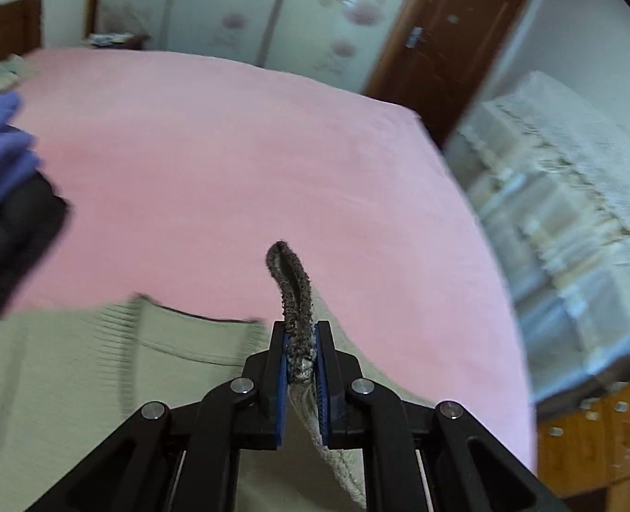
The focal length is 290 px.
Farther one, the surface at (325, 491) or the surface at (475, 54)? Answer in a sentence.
Checking the surface at (325, 491) against the surface at (475, 54), the farther from the camera turns out to be the surface at (475, 54).
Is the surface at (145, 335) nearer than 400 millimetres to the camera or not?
Yes.
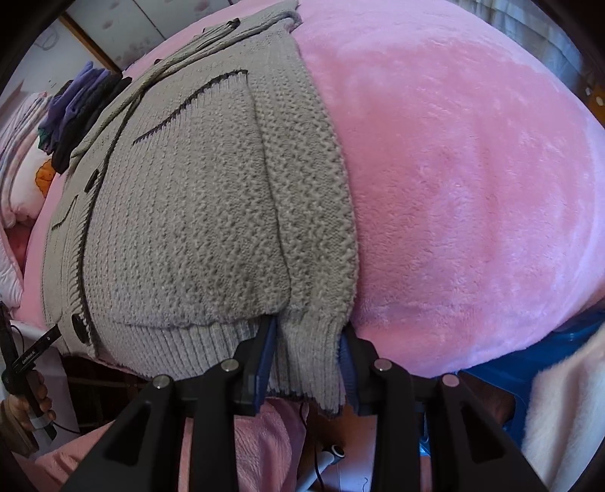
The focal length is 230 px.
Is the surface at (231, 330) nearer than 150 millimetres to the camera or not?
Yes.
